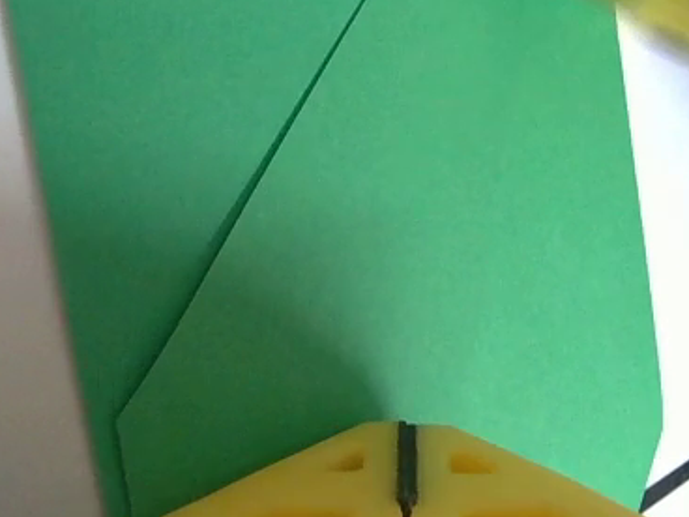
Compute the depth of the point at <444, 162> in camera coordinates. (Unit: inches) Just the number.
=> 4.0
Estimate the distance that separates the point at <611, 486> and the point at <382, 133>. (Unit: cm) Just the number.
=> 7.7
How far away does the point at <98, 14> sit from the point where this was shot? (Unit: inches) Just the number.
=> 2.9
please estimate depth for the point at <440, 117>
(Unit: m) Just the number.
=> 0.099
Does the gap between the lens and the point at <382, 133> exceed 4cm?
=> yes
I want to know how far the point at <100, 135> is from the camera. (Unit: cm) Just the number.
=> 7.5
